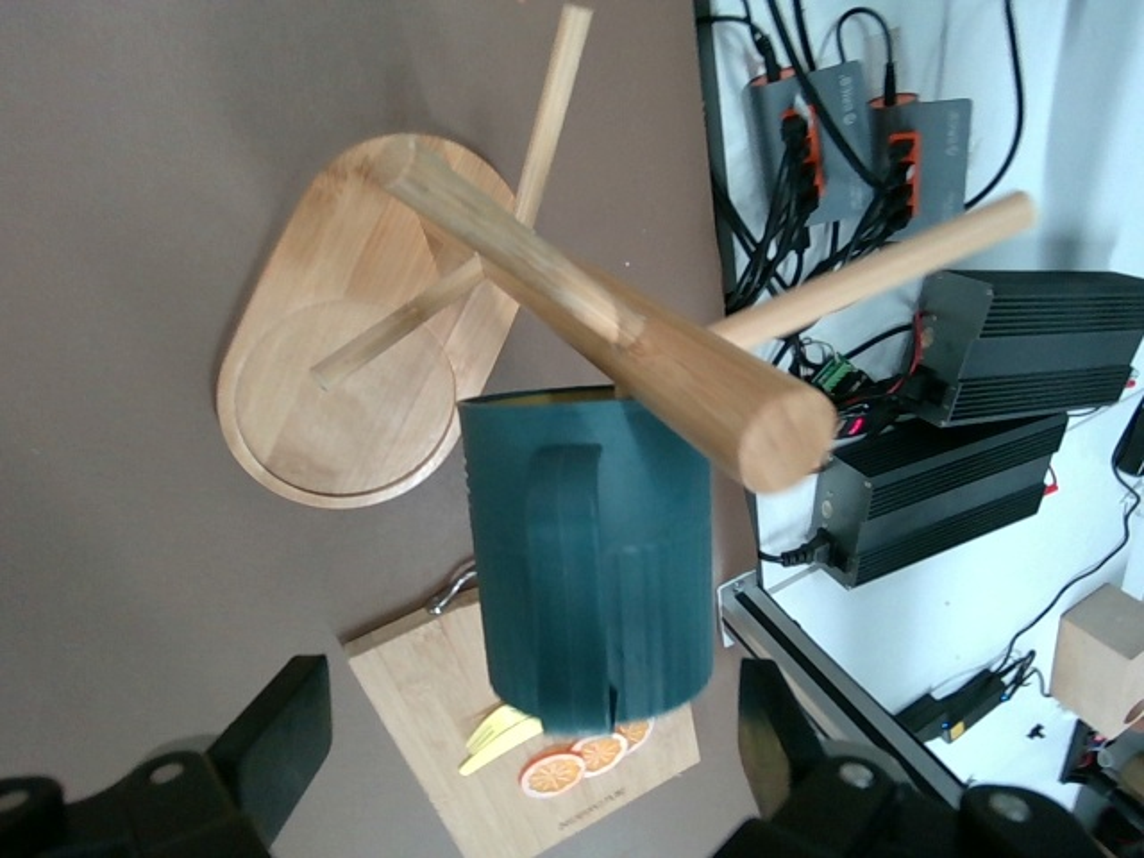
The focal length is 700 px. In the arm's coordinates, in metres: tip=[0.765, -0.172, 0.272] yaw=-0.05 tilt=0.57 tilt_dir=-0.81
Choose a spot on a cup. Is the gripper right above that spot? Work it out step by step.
Cup: at (590, 572)
Going straight down, the gripper lands at: (349, 349)
Offset right in the picture ≈ 0.026 m
Offset up in the picture ≈ 0.011 m (as if seen from straight overhead; perspective puts the point's pixel below the landing spot)
Picture right, in the arm's axes = (cos(yaw), sin(yaw)) = (cos(-0.05), sin(-0.05)) = (0.999, -0.050)
Picture up, in the arm's axes = (-sin(yaw), cos(yaw)) = (0.050, 0.999)
Move = offset right × picture right + offset up × picture up = 0.026 × (0.999, -0.050) + 0.011 × (0.050, 0.999) = (0.027, 0.010) m
Goal = tip + move = (0.765, -0.172) + (0.027, 0.010) = (0.792, -0.162) m
Distance to move = √(0.027² + 0.010²) = 0.029 m
Lined up (within 0.02 m)? 0.029 ≥ 0.02, so no
